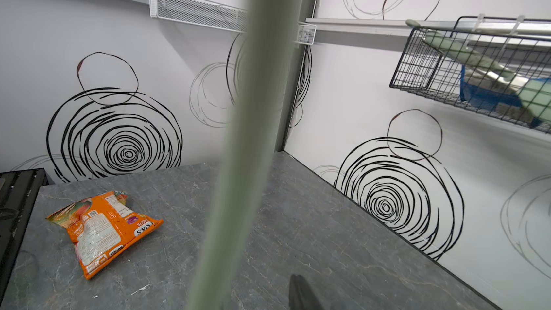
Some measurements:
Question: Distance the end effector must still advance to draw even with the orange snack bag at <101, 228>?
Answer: About 0.222 m

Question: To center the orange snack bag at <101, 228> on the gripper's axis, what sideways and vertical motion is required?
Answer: Left 0.254 m, down 0.172 m

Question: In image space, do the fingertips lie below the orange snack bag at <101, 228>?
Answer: Yes

